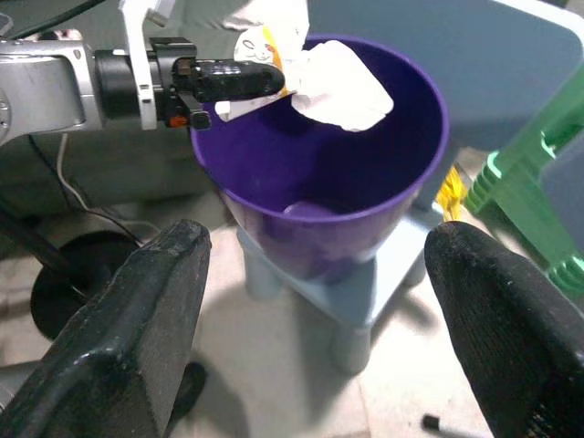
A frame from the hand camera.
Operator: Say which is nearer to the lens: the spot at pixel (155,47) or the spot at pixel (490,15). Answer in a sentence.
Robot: The closer one is the spot at pixel (155,47).
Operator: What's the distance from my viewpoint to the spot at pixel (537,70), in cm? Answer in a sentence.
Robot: I'd estimate 43.3 centimeters.
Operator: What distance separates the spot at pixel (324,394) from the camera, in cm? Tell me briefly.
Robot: Maybe 80.3 centimeters.
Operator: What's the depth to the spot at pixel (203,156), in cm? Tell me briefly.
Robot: Roughly 39.2 centimeters.
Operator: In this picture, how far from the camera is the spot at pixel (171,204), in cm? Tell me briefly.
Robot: 108.4 centimeters or so.
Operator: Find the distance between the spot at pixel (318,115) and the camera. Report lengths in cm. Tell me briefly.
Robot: 37.8 centimeters or so.
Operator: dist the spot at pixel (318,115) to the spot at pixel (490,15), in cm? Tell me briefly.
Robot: Close to 24.9 centimeters.
